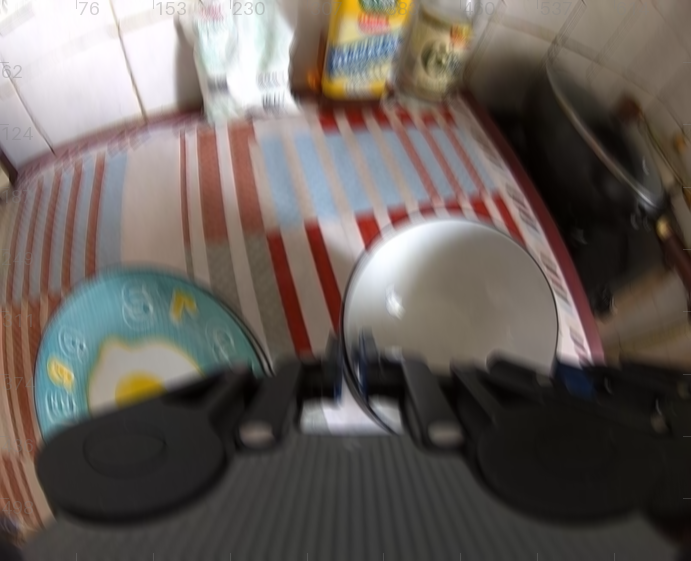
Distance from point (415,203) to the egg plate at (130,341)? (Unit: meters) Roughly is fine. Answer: Best guess: 0.29 m.
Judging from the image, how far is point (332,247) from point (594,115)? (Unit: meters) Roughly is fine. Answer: Somewhere around 0.42 m.
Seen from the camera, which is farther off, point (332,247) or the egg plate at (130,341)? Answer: Point (332,247), I'd say.
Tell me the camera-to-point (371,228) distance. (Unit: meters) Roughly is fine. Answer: Around 0.29 m.
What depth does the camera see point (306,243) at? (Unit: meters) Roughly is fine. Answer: Roughly 0.28 m from the viewpoint.
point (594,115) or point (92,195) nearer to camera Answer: It looks like point (92,195) is nearer.
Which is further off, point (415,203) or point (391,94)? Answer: Point (391,94) lies farther out.
